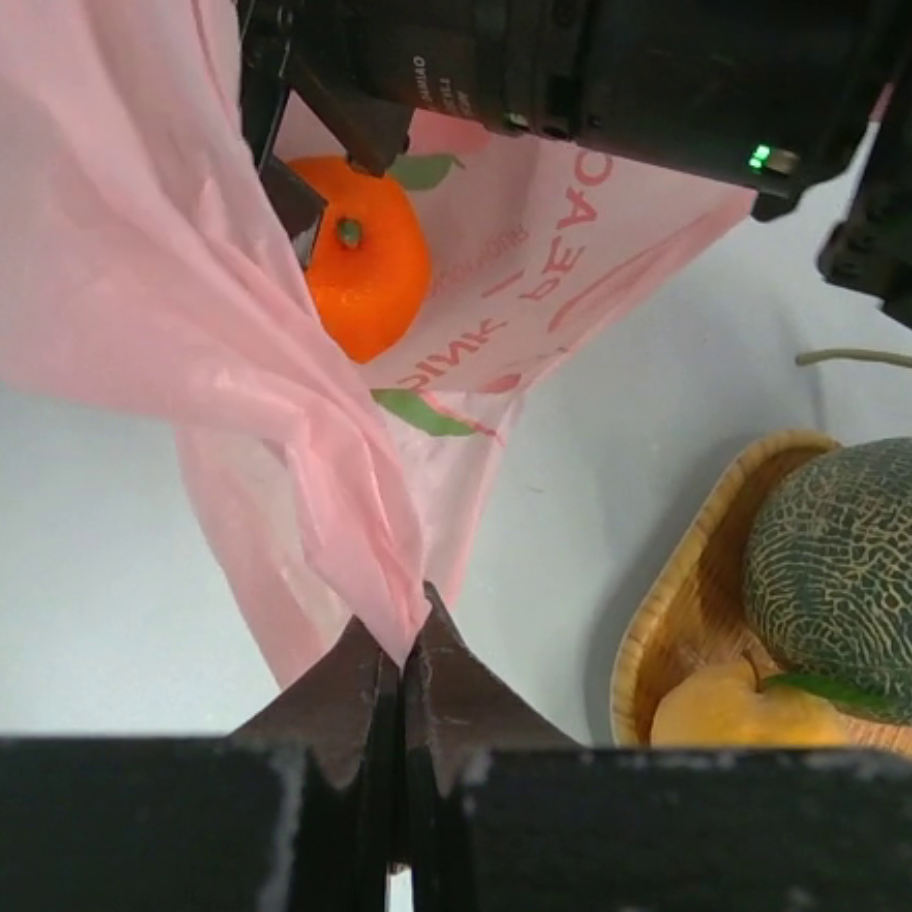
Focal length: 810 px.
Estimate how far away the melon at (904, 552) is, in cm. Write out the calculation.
Physical span ≈ 11.0 cm
Edge pixels: (904, 439), (904, 722)
Span in pixels = 722 - 439 = 283 px
Depth = focal length · physical span / span in pixels = 810 · 11.0 / 283 = 31.5 cm
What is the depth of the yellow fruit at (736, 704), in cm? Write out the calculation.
Physical span ≈ 6.4 cm
Edge pixels: (660, 704), (830, 704)
Span in pixels = 830 - 660 = 170 px
Depth = focal length · physical span / span in pixels = 810 · 6.4 / 170 = 30.5 cm
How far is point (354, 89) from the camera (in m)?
0.20
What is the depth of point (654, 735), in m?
0.34
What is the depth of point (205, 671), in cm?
30.4
